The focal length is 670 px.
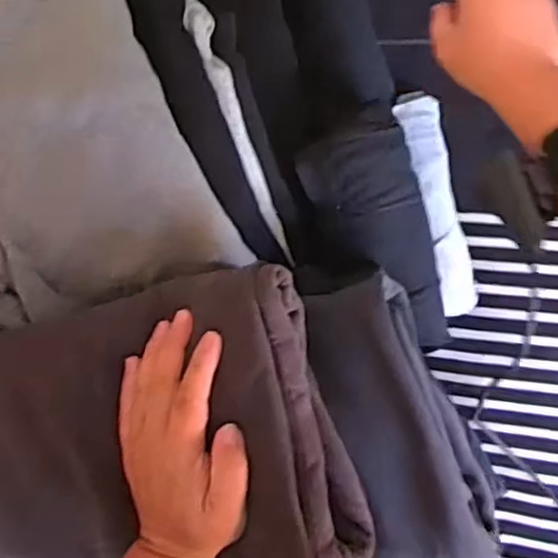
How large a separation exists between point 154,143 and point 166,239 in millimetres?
79

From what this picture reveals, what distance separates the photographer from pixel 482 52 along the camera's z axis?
47.0cm

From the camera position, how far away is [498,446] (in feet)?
2.127

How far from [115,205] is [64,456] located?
190mm

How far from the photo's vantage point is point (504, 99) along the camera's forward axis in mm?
454

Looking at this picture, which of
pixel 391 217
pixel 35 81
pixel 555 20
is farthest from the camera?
pixel 391 217

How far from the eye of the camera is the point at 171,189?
0.546 meters

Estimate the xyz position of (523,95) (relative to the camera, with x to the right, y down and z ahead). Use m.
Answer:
(0.175, -0.131, 0.448)

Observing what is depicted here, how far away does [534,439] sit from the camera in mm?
655

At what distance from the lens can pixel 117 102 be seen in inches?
20.91

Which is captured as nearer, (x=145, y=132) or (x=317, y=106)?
(x=145, y=132)

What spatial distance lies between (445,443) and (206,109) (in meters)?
0.319

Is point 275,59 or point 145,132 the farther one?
point 275,59

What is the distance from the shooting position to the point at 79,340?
1.725 ft

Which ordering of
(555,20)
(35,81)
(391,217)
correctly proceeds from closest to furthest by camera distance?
(555,20) → (35,81) → (391,217)

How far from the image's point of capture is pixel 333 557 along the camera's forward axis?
1.543 ft

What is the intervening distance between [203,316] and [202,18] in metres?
0.249

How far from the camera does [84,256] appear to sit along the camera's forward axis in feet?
1.851

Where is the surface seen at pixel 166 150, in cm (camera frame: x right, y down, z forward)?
(-8.6, -10.2, 53.4)

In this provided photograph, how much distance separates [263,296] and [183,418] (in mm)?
99

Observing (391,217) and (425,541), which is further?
(391,217)

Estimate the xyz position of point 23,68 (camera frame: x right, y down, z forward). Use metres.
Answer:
(-0.191, -0.162, 0.528)

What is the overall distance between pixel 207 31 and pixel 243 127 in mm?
87
